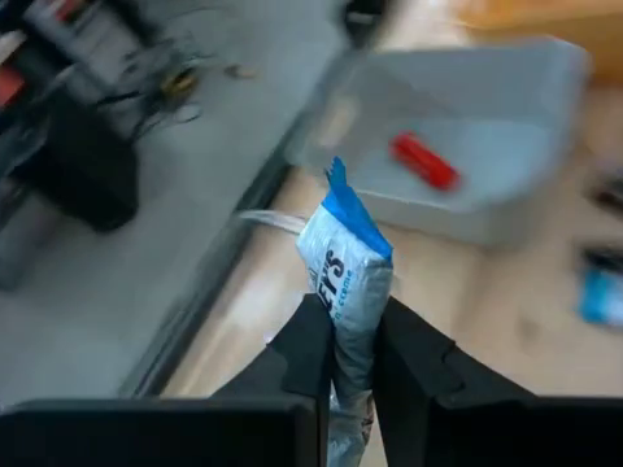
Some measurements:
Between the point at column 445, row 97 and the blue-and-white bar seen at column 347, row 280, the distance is 350mm.
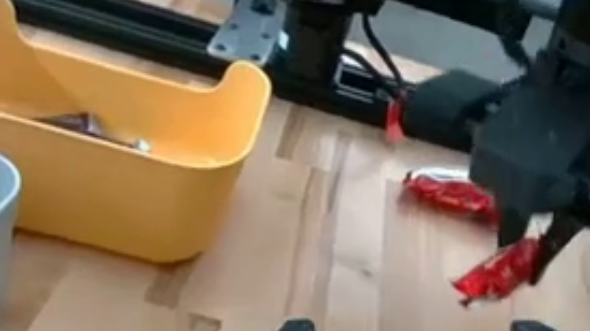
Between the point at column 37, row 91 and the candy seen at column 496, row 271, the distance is 322mm.
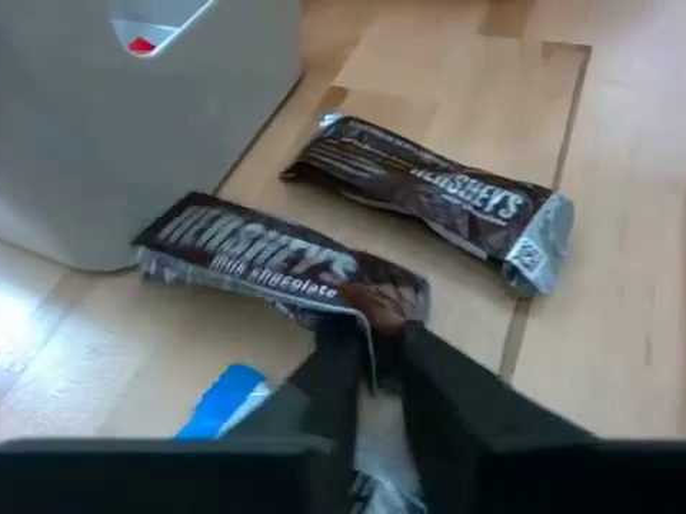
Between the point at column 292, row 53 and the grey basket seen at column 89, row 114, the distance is 89mm.
